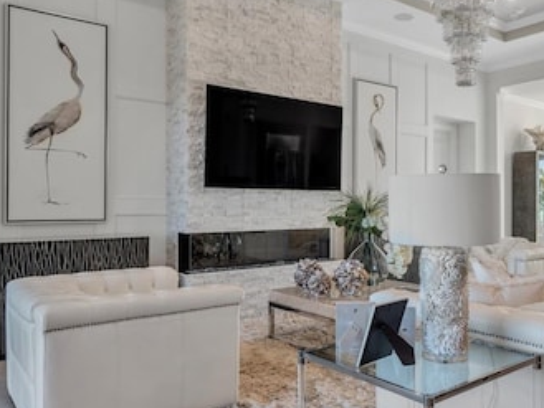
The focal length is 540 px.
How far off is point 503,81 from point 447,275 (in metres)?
6.85

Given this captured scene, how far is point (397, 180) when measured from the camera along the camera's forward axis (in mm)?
1906

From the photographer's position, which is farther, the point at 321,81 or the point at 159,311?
the point at 321,81

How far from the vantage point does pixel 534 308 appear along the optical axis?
2031 millimetres

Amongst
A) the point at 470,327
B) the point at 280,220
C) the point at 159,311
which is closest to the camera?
the point at 470,327

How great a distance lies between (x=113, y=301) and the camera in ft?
8.18

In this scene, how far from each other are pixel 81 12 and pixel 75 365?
3.40 meters

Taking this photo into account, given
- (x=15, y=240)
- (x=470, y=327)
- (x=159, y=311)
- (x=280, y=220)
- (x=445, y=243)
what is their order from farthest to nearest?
(x=280, y=220) → (x=15, y=240) → (x=159, y=311) → (x=470, y=327) → (x=445, y=243)

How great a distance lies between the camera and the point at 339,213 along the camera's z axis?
6077mm

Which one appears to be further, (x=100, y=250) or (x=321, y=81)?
(x=321, y=81)

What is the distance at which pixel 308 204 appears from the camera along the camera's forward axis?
5.67 meters

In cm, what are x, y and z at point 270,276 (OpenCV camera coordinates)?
(1, 70, 515)

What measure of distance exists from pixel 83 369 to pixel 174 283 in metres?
1.12

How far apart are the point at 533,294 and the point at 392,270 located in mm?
1851

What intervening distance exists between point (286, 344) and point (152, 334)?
1.82 m

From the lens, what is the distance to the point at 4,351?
160 inches

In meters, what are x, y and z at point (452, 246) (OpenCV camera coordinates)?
(0.64, 0.15, 1.82)

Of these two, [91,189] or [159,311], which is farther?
[91,189]

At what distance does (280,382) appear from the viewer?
10.8 ft

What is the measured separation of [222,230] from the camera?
503 cm

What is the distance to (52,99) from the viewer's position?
15.2ft

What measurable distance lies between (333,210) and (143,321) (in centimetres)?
360

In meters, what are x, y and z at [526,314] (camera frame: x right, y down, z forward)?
(0.98, 0.43, 1.94)
